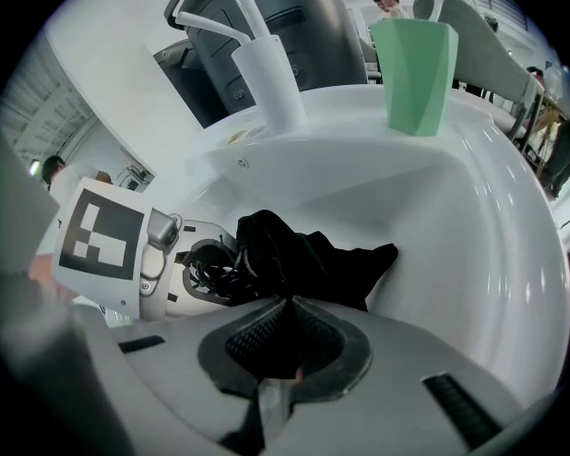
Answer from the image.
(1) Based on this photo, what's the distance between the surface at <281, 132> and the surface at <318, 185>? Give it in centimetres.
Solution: about 8.4 cm
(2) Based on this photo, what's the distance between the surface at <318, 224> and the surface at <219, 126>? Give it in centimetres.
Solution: about 35.6 cm
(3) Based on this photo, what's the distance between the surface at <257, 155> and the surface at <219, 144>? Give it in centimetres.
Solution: about 12.6 cm
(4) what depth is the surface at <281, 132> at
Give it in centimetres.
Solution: about 15.8 cm
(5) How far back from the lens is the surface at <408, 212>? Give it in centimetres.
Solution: about 12.2 cm
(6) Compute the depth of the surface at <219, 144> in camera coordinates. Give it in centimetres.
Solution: about 25.2 cm
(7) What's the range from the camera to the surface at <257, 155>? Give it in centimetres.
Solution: about 19.7 cm
